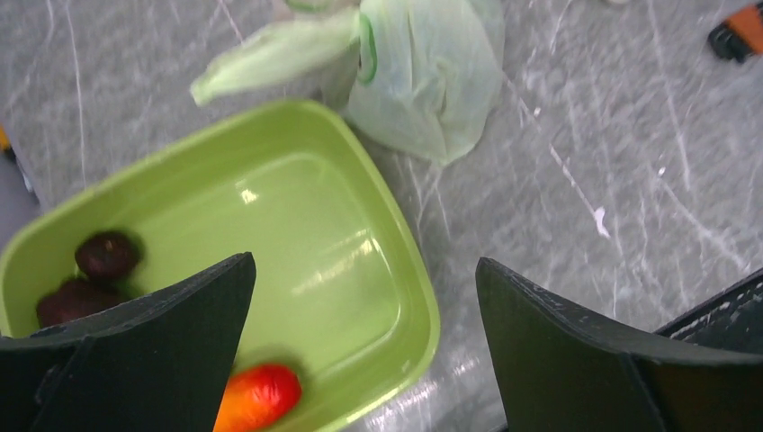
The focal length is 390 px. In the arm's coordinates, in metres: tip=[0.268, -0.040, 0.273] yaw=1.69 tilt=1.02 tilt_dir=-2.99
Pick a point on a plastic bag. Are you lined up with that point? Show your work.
Plastic bag: at (408, 53)
Going straight down, the gripper lands at: (386, 267)
Offset right in the image ≈ 0.020 m
Offset up in the image ≈ 0.164 m
Image right, in the arm's axes = (cos(yaw), sin(yaw)) = (cos(1.69), sin(1.69)) = (-0.119, 0.993)
Image up, in the arm's axes = (-sin(yaw), cos(yaw)) = (-0.993, -0.119)
Move = offset right * image right + offset up * image up = 0.020 * (-0.119, 0.993) + 0.164 * (-0.993, -0.119) = (-0.165, 0.000) m
New position = tip + move = (0.268, -0.040) + (-0.165, 0.000) = (0.103, -0.040) m
Length of the move = sqrt((-0.165)^2 + 0.000^2) = 0.165 m
Lined up (within 0.02 m)? 0.165 >= 0.02, so no
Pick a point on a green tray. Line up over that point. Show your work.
Green tray: at (265, 186)
Going straight down, the gripper lands at: (386, 267)
Offset right in the image ≈ -0.130 m
Offset up in the image ≈ 0.083 m
Image right, in the arm's axes = (cos(yaw), sin(yaw)) = (cos(1.69), sin(1.69)) = (-0.119, 0.993)
Image up, in the arm's axes = (-sin(yaw), cos(yaw)) = (-0.993, -0.119)
Move = offset right * image right + offset up * image up = -0.130 * (-0.119, 0.993) + 0.083 * (-0.993, -0.119) = (-0.067, -0.139) m
New position = tip + move = (0.268, -0.040) + (-0.067, -0.139) = (0.201, -0.179) m
Length of the move = sqrt((-0.067)^2 + (-0.139)^2) = 0.154 m
Already lined up (within 0.02 m)? 0.154 >= 0.02, so no
